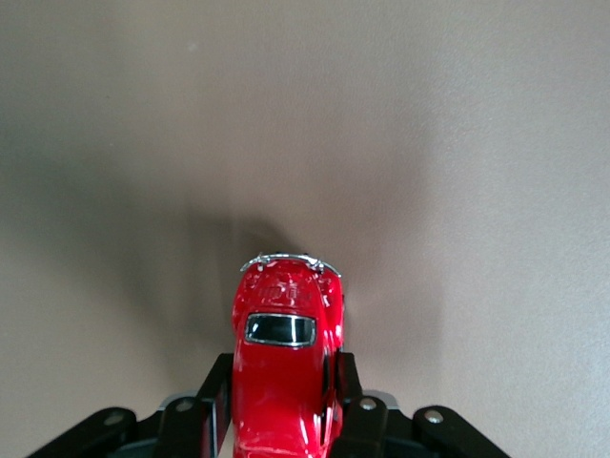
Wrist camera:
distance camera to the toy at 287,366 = 0.131 meters.
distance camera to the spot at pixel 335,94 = 0.141 meters.
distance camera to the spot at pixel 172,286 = 0.169 meters.
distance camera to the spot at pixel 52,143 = 0.164 meters.
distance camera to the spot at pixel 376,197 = 0.146 meters.
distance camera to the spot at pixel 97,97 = 0.156 meters.
